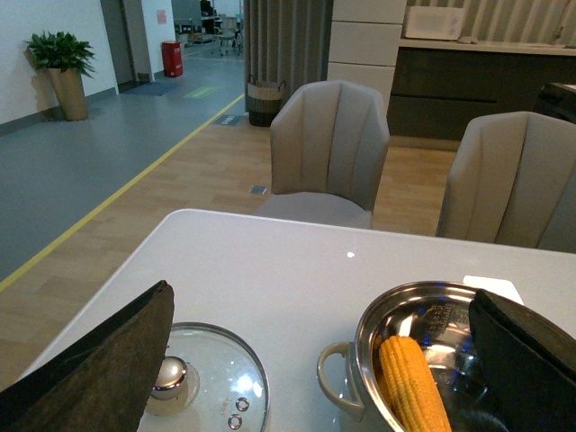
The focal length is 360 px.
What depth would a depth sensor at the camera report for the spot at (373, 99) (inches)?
54.0 inches

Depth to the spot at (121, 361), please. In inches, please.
2.9 inches

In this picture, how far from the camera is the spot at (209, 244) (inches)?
29.4 inches

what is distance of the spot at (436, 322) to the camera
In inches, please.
17.0 inches

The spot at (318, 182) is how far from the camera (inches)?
63.0 inches

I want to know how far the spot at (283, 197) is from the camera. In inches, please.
61.7 inches

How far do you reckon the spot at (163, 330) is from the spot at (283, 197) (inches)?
58.3 inches

